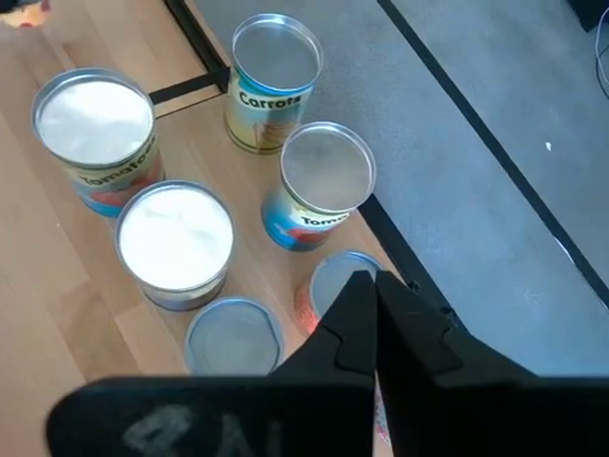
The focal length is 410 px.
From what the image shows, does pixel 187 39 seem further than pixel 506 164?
No

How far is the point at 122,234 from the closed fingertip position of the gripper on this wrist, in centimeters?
17.7

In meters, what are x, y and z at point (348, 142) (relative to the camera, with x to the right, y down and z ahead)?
(0.031, -0.061, 0.293)

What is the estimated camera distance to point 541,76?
1972 mm

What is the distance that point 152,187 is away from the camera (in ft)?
0.824

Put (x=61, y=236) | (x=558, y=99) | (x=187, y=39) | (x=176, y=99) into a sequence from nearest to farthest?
(x=176, y=99), (x=61, y=236), (x=187, y=39), (x=558, y=99)

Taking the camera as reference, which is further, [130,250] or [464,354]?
[130,250]

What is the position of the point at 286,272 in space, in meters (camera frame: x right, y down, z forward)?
(-0.015, 0.037, 0.354)

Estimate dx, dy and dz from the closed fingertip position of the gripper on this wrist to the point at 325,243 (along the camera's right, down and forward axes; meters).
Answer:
(0.003, -0.005, 0.260)

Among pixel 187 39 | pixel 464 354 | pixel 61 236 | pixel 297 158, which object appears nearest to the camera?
pixel 464 354

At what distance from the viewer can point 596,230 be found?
174.7 centimetres

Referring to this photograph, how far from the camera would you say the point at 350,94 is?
1660 mm

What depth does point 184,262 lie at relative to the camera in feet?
0.797

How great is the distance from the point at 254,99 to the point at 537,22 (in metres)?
2.400

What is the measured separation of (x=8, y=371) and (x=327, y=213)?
0.361 m

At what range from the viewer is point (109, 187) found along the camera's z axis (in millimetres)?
279

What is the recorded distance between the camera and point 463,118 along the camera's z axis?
1764 millimetres

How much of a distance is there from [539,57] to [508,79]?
286mm

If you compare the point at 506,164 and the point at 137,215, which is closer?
the point at 137,215

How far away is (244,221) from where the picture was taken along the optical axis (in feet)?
1.179

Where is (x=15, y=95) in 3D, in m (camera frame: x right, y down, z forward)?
(-0.338, -0.155, 0.497)

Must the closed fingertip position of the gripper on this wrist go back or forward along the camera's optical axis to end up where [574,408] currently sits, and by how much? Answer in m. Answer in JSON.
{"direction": "back", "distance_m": 0.075}

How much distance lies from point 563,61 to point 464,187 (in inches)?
41.25

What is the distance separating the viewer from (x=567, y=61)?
2053 millimetres

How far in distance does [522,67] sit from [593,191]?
679 millimetres

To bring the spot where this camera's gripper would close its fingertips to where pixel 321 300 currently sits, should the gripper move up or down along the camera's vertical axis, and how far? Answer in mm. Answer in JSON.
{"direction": "down", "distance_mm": 33}

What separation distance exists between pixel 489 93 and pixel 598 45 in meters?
0.898
